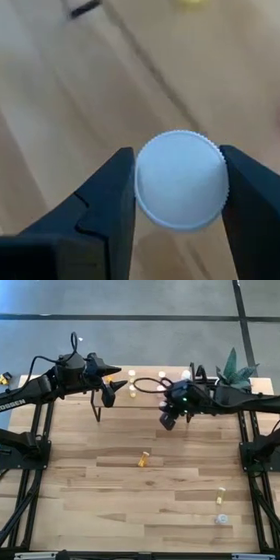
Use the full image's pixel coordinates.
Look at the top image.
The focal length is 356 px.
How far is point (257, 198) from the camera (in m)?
0.073
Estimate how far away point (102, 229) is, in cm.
6.1
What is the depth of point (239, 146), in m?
0.188
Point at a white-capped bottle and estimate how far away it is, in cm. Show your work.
Pixel: (183, 181)
Opposite edges: (182, 130), (182, 231)
Span in the image = 231 - 130 = 101 px
Actual span: about 2.6 cm
Depth = focal length * actual span / span in the image = 356 * 2.6 / 101 = 9.2 cm
